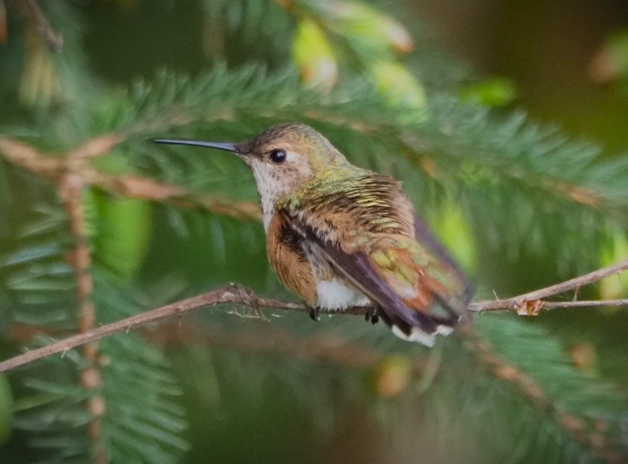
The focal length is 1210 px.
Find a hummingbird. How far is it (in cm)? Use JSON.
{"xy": [348, 235], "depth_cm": 23.0}
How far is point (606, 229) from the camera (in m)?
0.250
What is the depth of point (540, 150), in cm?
25.0
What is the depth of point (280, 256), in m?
0.242
